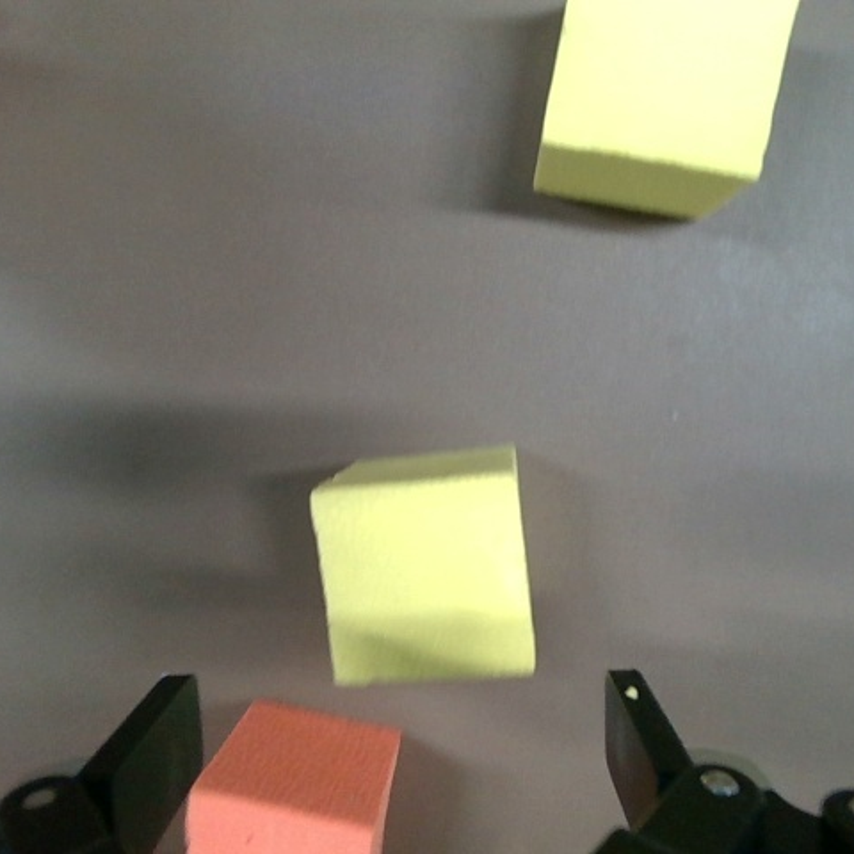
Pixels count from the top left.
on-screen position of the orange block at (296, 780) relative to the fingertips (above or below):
below
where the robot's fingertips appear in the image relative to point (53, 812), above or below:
above
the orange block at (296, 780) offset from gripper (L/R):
left: 39 mm
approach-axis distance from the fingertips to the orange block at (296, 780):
55 mm
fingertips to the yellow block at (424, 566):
37 mm
